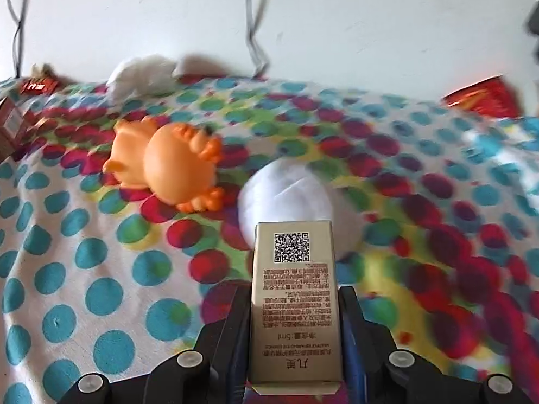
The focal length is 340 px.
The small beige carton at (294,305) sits 10.4 centimetres from the camera.
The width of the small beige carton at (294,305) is 2.8 centimetres.
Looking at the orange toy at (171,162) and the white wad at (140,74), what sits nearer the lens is the orange toy.
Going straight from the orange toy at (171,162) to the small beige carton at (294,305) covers 12.1 centimetres.
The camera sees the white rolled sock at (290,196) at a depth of 16.0 centimetres.
